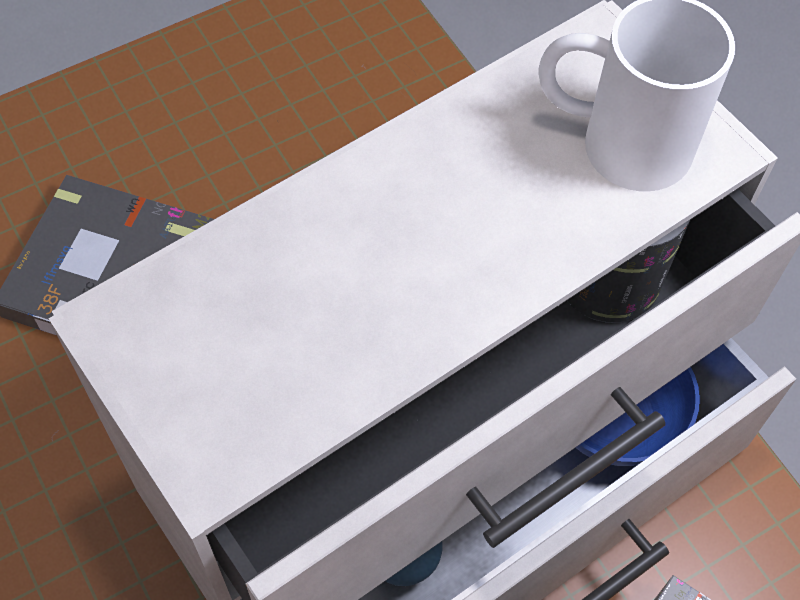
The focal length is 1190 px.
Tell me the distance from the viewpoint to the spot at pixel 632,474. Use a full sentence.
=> The spot at pixel 632,474 appears at a camera distance of 82.4 centimetres.
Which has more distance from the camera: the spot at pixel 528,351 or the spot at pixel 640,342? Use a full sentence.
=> Ranking the spot at pixel 640,342 and the spot at pixel 528,351 by depth, the farther comes out as the spot at pixel 528,351.
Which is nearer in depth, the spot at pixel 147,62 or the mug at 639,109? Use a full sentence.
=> Of the spot at pixel 147,62 and the mug at 639,109, the lower depth value goes to the mug at 639,109.
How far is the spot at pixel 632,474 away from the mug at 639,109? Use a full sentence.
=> The mug at 639,109 lies at a distance from the spot at pixel 632,474 of about 27.7 centimetres.
